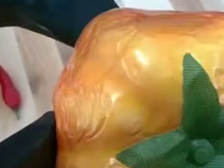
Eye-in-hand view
depth to pixel (19, 31): 418 millimeters
the green stalk at (203, 146) depth from viewpoint: 84 millimeters
pixel (98, 74) camera range: 89 millimeters
viewer distance to pixel (45, 53): 391 millimeters
pixel (70, 118) range from camera: 90 millimeters
